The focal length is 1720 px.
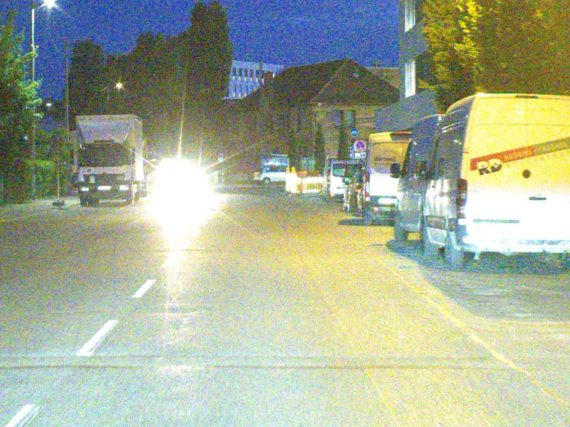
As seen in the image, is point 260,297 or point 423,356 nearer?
point 423,356

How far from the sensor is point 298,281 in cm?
2244

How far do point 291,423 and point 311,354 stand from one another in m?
3.92

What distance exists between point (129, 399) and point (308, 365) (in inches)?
92.2

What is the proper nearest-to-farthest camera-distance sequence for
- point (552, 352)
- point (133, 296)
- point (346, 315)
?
point (552, 352), point (346, 315), point (133, 296)

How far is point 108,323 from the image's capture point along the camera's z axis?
16292 mm

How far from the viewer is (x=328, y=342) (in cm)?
1470

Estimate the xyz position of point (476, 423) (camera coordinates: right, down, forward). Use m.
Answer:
(1.12, 1.22, 10.11)

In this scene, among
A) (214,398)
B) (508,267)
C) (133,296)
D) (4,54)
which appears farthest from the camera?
(4,54)

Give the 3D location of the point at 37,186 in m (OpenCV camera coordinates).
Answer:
(-11.10, -1.22, 77.33)

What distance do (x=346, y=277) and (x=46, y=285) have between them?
166 inches

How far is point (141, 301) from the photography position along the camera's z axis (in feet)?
61.9

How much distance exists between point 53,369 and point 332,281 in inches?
401

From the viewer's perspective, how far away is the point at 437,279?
23.2m

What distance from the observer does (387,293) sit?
20564mm

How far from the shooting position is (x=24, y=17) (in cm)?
7765

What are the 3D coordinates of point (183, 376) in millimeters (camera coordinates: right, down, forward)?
(-723, 1151, 12243)

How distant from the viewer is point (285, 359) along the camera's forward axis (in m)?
13.4

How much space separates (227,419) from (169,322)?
636 cm

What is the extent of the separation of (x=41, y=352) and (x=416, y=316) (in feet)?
16.2

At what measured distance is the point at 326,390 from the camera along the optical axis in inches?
456

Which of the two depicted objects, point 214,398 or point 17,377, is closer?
point 214,398

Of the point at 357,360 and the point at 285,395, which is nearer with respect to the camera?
the point at 285,395
